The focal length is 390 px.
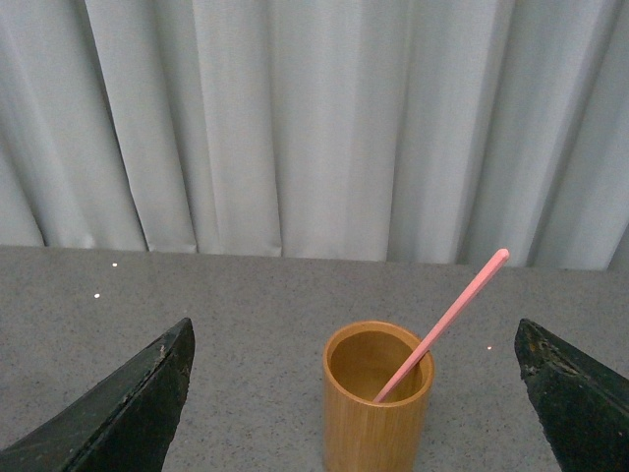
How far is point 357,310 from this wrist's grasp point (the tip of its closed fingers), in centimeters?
43.4

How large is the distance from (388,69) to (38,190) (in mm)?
584

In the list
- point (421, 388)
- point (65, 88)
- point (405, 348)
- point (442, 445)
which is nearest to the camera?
point (421, 388)

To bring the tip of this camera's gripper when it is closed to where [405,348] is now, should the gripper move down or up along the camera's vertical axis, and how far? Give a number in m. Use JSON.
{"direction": "down", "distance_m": 0.065}

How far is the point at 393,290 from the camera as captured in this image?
562 millimetres

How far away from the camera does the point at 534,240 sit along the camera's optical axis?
0.62 metres

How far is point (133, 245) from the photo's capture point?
25.41 inches

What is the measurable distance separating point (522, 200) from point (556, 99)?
0.14 metres

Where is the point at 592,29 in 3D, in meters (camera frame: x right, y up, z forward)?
(0.323, 0.246, 0.453)

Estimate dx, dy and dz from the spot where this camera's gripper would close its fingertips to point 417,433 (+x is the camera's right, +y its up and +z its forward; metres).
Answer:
(0.069, -0.122, 0.191)

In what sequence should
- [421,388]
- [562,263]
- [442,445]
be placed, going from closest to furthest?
[421,388], [442,445], [562,263]

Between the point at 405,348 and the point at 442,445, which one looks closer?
the point at 405,348

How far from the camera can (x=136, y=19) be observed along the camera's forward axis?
0.47 meters

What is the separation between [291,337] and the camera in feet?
1.59

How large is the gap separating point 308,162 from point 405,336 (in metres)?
0.33

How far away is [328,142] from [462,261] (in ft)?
1.07

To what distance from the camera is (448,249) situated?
0.62 meters

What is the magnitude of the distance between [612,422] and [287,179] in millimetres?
547

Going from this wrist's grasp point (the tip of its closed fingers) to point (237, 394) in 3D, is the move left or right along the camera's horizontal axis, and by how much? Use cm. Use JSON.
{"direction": "left", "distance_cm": 9.0}

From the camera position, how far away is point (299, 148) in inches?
22.39

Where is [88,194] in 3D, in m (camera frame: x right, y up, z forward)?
(-0.349, 0.072, 0.599)

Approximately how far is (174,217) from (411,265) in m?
0.38

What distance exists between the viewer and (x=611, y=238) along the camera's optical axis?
584 millimetres

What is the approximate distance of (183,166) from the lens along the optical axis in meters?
0.59

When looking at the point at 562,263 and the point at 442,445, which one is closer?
the point at 442,445

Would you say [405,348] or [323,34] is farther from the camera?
[323,34]

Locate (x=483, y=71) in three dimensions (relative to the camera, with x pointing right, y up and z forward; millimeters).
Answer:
(209, 211, 483)
